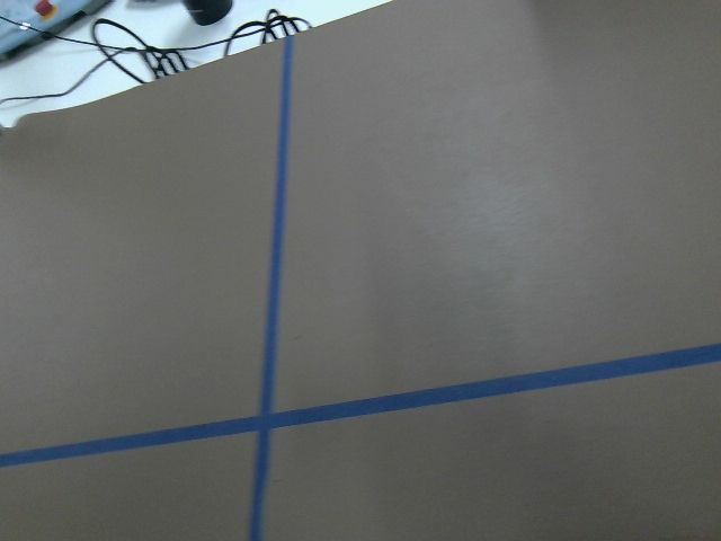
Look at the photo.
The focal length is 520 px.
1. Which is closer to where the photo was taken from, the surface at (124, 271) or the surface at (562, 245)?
the surface at (562, 245)
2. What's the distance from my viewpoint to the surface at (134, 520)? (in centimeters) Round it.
roughly 34 cm
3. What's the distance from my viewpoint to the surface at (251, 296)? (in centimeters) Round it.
roughly 40 cm
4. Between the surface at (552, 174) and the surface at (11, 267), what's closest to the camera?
the surface at (552, 174)
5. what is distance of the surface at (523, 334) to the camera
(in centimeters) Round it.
roughly 33 cm
